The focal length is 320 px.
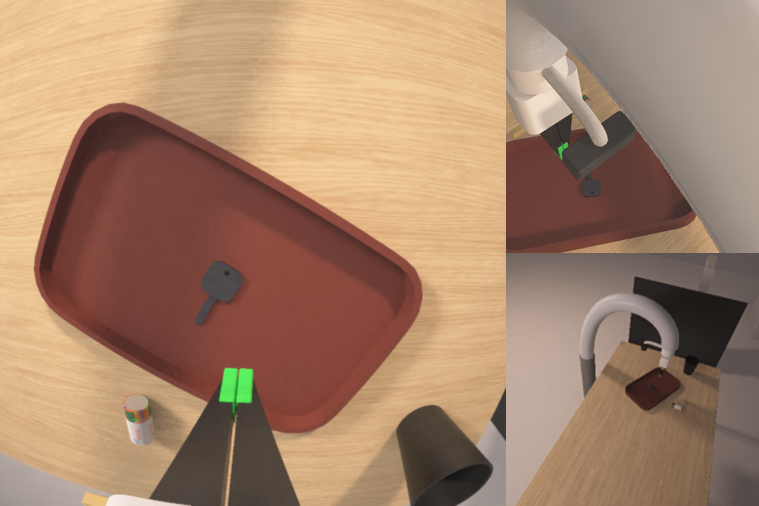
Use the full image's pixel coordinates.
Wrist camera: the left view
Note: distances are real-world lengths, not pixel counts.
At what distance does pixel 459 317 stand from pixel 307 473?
23.3 cm

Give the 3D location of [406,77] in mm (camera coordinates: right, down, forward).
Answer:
(113, -130, 189)

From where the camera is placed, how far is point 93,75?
20.0 centimetres

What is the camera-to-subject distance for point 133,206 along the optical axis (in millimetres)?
222

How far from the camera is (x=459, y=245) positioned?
21.9cm

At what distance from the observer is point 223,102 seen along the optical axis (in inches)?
7.99

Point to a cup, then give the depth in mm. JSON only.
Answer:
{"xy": [437, 459], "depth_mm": 191}

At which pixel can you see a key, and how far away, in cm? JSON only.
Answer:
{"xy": [218, 286], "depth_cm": 23.1}

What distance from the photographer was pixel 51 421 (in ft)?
0.984

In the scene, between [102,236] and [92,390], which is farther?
[92,390]

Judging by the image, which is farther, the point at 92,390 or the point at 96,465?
the point at 96,465

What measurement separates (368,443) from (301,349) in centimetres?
15.2

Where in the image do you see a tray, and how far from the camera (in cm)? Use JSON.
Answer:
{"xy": [195, 215], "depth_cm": 22.2}

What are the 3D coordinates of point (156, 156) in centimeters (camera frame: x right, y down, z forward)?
(-6.9, -6.9, 21.2)

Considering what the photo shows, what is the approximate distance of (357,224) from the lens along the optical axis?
8.66 inches

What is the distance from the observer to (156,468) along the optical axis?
0.997 feet

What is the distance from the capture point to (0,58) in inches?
7.62

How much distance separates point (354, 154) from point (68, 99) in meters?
0.227

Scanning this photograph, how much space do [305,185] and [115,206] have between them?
0.463 feet

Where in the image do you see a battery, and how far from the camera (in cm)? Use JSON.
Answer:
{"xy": [139, 419], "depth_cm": 25.1}
